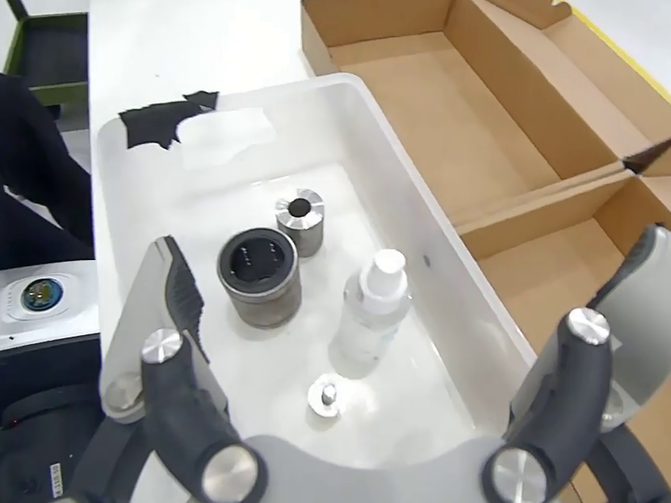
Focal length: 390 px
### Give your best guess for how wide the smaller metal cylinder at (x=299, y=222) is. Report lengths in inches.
Around 1.3 in across.

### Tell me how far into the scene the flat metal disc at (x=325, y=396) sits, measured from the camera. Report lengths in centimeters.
23.4 cm or so.

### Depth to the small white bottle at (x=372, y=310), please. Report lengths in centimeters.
Its depth is about 21.0 cm.

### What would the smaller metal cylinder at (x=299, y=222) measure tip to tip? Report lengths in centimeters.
Somewhere around 5.4 cm.

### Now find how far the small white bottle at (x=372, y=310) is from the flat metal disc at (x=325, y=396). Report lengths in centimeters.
~7.1 cm

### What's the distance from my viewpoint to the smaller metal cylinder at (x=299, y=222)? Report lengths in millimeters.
Around 293 mm.

